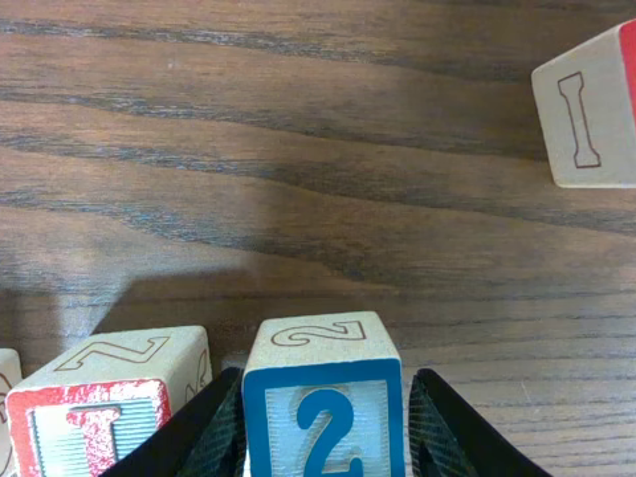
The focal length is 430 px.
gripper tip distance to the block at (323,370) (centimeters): 1.9
